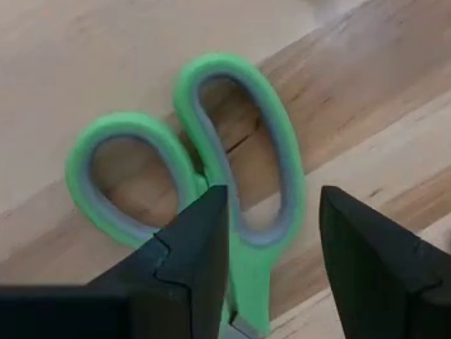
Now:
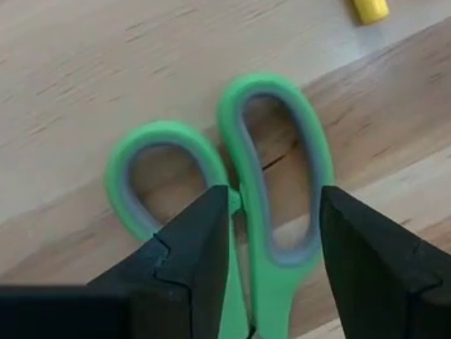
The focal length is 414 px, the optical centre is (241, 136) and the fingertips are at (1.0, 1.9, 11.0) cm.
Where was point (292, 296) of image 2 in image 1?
[269, 277]
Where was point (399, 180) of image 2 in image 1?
[368, 149]
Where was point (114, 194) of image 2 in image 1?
[76, 192]
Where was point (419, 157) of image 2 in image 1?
[387, 123]
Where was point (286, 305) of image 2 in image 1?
[264, 286]
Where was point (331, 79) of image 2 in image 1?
[288, 53]
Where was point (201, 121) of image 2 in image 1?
[158, 109]
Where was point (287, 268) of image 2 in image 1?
[261, 249]
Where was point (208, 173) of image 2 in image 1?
[170, 162]
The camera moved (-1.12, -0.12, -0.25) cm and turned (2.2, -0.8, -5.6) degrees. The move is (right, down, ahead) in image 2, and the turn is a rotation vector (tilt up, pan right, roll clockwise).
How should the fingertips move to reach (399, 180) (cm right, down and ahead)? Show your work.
Same point in image 1: (368, 149)
Lens distortion: small
With the camera's turn undone = (368, 149) rotated by (-2.2, 0.8, 5.6) degrees = (372, 178)
Parallax in x = 372 − 399 = -27 px
Pixels from centre = 372 − 241 = 131 px
Depth = (focal length × move right − pixels from centre × move ahead) ÷ parallax = (414 × (-1.12) − 131 × (-0.25)) ÷ (-27) = (-463.68 − (-32.75)) ÷ (-27) = -430.93 ÷ (-27) = 16.0 cm
Right of the camera = (x − centre x) × depth ÷ focal length = (399 − 241) × 16.0 ÷ 414 = 6.1 cm
Down from the camera = (y − centre y) × depth ÷ focal length = (180 − 136) × 16.0 ÷ 414 = 1.7 cm
From the fingertips = (right, down, depth) − fingertips = (6.1, 1.7, 16.0) − (1.0, 1.9, 11.0) = (5.1, -0.2, 5.0) cm
Would closing now pinch that exact spot? no
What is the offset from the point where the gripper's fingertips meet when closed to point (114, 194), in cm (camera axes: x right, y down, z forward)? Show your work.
Same point in image 1: (76, 192)
Lens distortion: small
With the camera's turn undone = (76, 192) rotated by (-2.2, 0.8, 5.6) degrees = (76, 192)
Parallax in x = 76 − 114 = -38 px
Pixels from centre = 76 − 241 = -165 px
Depth = (focal length × move right − pixels from centre × move ahead) ÷ parallax = (414 × (-1.12) − (-165) × (-0.25)) ÷ (-38) = (-463.68 − 41.25) ÷ (-38) = -504.93 ÷ (-38) = 13.3 cm
Right of the camera = (x − centre x) × depth ÷ focal length = (114 − 241) × 13.3 ÷ 414 = -4.1 cm
Down from the camera = (y − centre y) × depth ÷ focal length = (194 − 136) × 13.3 ÷ 414 = 1.9 cm
From the fingertips = (right, down, depth) − fingertips = (-4.1, 1.9, 13.3) − (1.0, 1.9, 11.0) = (-5.1, 0.0, 2.3) cm
Would closing now pinch that exact spot? no
